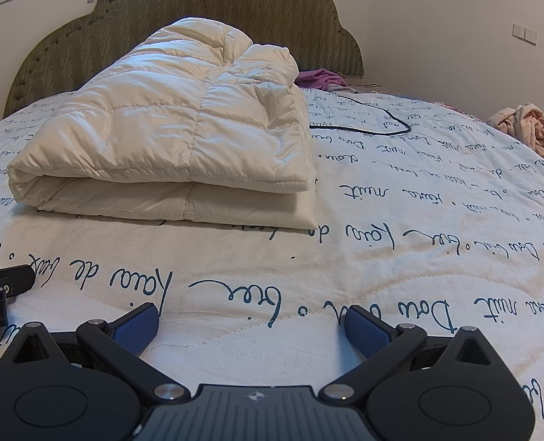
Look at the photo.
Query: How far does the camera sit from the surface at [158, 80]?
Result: 20.7 cm
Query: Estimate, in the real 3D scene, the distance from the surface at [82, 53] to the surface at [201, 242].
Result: 105.8 cm
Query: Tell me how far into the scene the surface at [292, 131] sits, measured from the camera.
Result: 20.1 cm
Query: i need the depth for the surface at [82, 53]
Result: 75.0 cm
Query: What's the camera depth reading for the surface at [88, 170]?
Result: 16.9 cm
